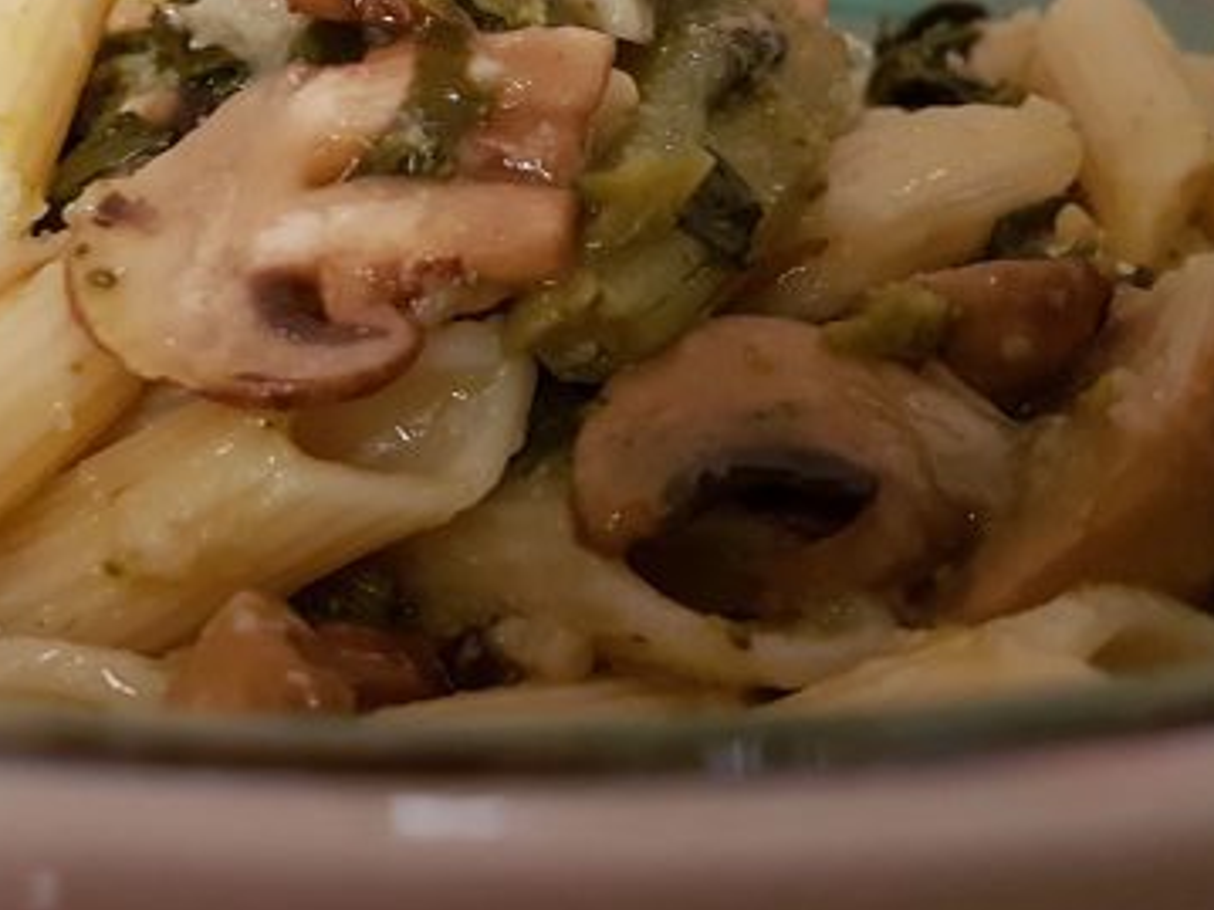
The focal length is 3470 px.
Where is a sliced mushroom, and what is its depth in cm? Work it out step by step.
Position in the image: (319, 235)
Endpoints: (82, 323), (603, 93)
Span in pixels = √((603 − 82)² + (323 − 93)²) = 570 px
Actual span ≈ 4.5 cm
Distance from the camera = focal length × actual span ÷ span in pixels = 3470 × 4.5 ÷ 570 = 27.4 cm
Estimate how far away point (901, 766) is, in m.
0.202
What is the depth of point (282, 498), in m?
0.269
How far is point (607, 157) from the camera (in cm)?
27.9
